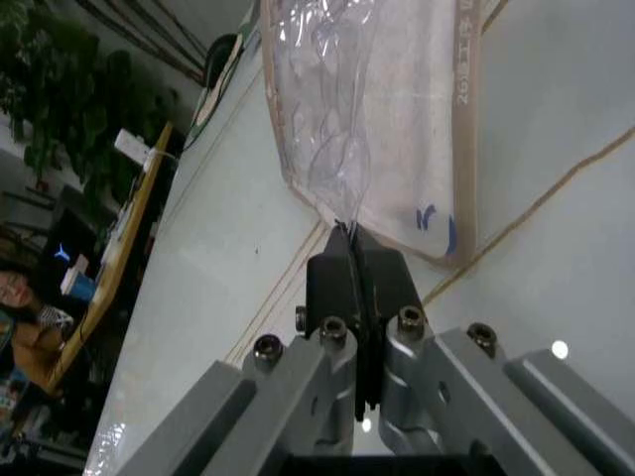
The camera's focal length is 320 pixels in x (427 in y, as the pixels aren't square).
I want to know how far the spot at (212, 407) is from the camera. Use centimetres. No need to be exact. 7 cm
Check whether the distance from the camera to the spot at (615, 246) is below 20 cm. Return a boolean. true
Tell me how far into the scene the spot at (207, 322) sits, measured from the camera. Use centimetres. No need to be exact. 30 cm
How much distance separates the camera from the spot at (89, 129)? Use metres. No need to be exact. 2.11 m
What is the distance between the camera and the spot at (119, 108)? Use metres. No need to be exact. 2.20 m
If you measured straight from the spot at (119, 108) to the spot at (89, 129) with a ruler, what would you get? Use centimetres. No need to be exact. 21 cm
